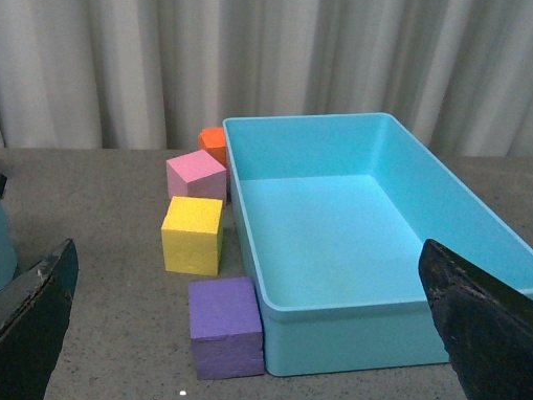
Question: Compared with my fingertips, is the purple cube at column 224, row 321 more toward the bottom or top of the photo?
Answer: bottom

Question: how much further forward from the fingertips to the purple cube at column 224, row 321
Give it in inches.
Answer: 6.0 in

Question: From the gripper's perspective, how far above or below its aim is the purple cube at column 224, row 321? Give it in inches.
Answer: down 8.6 in

